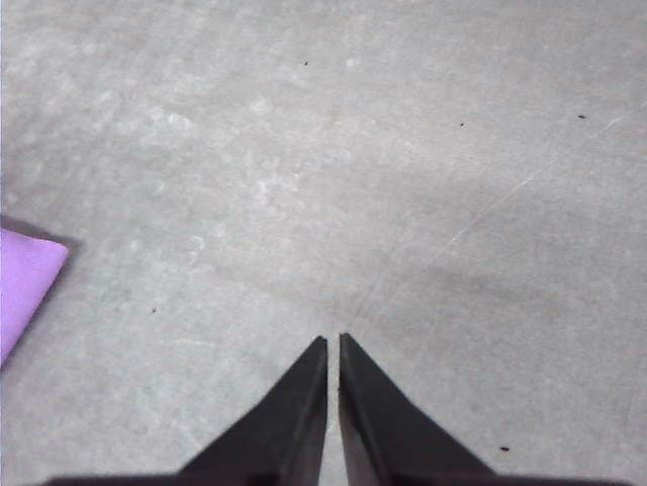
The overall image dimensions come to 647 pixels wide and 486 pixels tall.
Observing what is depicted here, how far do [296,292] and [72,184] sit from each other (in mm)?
214

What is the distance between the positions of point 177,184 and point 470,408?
271mm

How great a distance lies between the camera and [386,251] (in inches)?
12.89

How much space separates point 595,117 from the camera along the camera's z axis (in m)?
0.347

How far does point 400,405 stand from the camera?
0.284 ft

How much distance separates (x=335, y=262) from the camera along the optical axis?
1.079 ft

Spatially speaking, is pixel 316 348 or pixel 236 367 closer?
pixel 316 348

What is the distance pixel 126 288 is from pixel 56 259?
0.054m

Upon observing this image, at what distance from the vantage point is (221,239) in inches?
13.61

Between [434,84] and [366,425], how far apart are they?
0.346 meters

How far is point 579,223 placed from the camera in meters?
0.319

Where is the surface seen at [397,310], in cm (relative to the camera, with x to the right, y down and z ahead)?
(4.5, 4.7, 31.1)

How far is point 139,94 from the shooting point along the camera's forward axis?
408mm

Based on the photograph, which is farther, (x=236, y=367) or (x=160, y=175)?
(x=160, y=175)

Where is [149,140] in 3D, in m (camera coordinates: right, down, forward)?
(-0.155, -0.086, 0.388)

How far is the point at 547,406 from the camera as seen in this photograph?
0.279 meters

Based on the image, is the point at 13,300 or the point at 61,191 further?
the point at 61,191

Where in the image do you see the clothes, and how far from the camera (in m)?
[26, 285], 0.334 m
